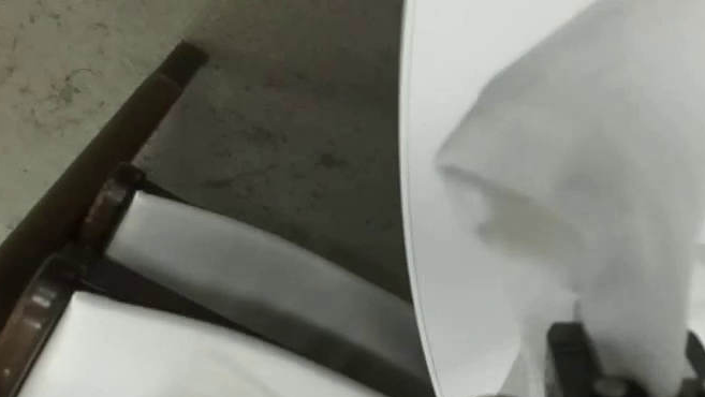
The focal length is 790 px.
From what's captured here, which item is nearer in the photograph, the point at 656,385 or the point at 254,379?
the point at 656,385

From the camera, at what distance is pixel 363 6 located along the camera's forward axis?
101.4 centimetres

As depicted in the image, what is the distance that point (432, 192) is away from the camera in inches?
12.16

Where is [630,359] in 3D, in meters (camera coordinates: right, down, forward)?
(0.050, 0.029, 0.135)

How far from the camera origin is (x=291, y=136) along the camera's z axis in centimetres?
108.7

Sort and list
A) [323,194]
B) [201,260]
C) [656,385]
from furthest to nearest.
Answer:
1. [323,194]
2. [201,260]
3. [656,385]

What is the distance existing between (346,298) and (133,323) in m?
0.224

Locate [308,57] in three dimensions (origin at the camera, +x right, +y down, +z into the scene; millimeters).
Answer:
(-53, -179, 1044)

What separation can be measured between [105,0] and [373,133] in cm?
36.1

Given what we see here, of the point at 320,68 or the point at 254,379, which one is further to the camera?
the point at 320,68

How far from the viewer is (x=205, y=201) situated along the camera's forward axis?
3.725 feet

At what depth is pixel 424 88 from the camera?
0.293 metres

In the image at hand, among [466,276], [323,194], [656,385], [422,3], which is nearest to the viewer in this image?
[656,385]

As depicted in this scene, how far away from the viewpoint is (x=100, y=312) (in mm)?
510

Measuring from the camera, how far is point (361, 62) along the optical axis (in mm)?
1041

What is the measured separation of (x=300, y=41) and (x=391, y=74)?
120mm

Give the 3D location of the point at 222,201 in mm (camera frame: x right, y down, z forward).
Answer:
(-176, 6, 1133)

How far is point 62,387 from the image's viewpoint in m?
0.538

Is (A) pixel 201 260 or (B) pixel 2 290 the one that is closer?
(B) pixel 2 290

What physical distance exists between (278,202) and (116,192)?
48.3 centimetres

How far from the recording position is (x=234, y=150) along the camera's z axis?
3.616 feet

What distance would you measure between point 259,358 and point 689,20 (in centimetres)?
38.1

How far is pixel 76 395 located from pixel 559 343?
1.505 ft
